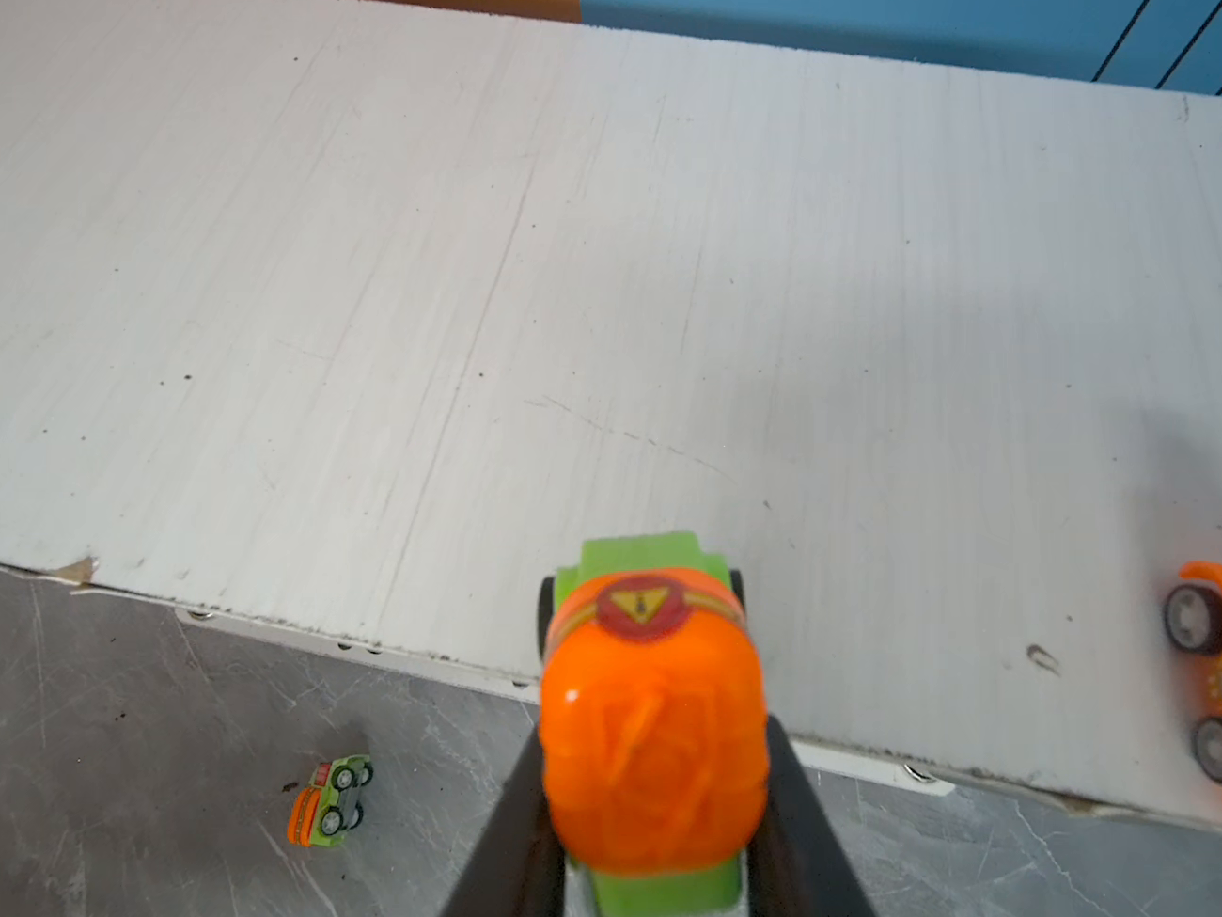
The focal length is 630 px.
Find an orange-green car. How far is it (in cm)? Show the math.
Location: (650, 700)
Endpoints: (540, 737), (768, 718)
Size in the image = √((768 − 540)² + (737 − 718)²) = 229 px
Physical size ≈ 2.5 cm
Distance = focal length × physical size ÷ size in the image = 630 × 2.5 ÷ 229 = 6.9 cm
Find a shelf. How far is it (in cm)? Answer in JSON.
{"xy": [460, 232], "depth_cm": 18.5}
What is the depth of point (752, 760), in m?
0.07
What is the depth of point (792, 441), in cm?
15.4
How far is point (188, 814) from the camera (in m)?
0.42
